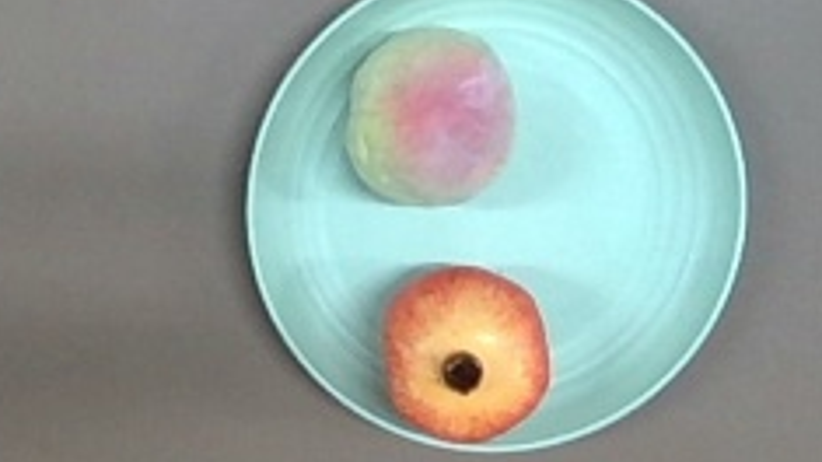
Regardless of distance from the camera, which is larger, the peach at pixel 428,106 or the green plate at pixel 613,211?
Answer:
the green plate
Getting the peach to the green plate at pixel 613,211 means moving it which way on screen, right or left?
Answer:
right
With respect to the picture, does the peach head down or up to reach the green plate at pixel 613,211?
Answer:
down
